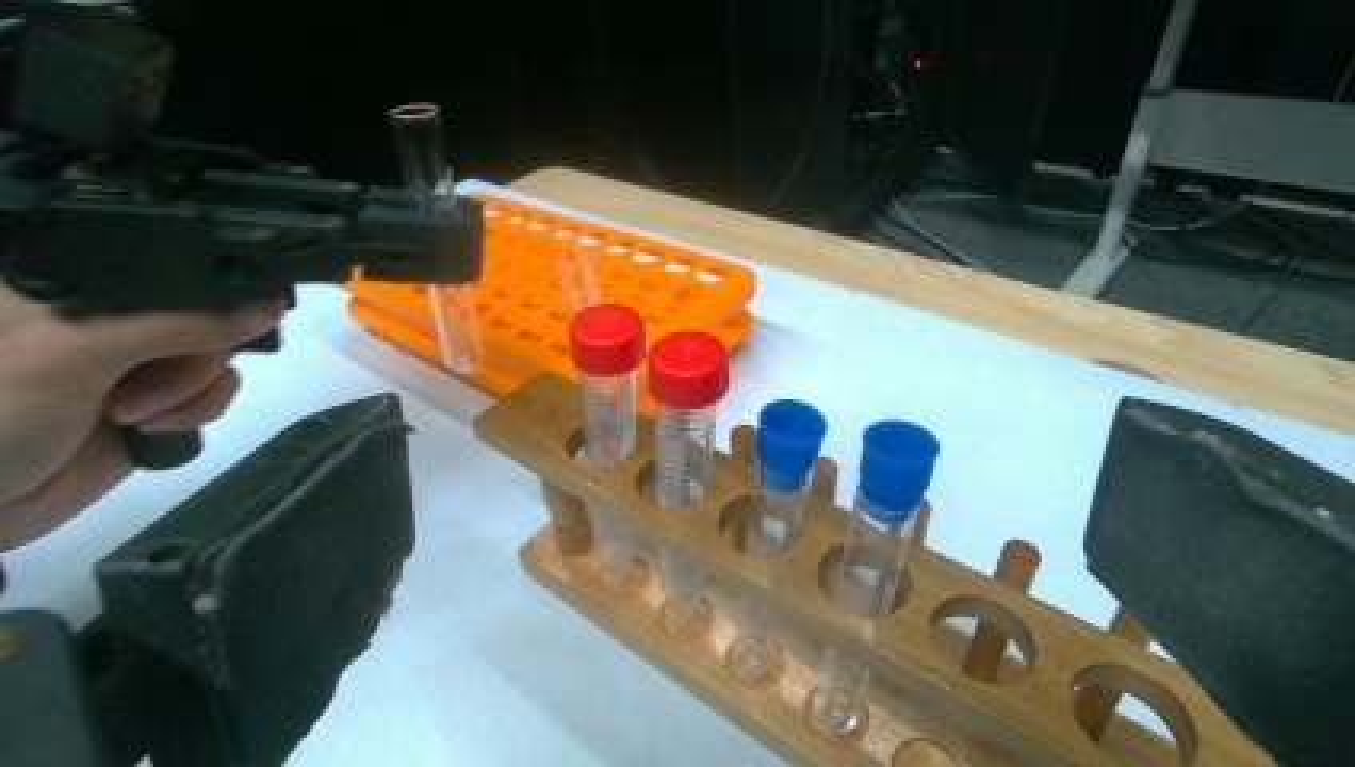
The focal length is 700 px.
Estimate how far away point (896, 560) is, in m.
0.166
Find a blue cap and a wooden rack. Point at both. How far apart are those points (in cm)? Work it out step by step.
Blue cap: pixel (899, 449), depth ≈ 15.4 cm
Wooden rack: pixel (1027, 656), depth ≈ 15.6 cm
Offset in the image plane ≈ 5.6 cm
Depth offset = 15.6 - 15.4 = 0.2 cm
Distance = √(offset in the image plane² + depth offset²) = √(5.6² + 0.2²) = 5.6 cm
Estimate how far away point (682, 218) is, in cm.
58.8
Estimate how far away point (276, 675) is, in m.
0.062
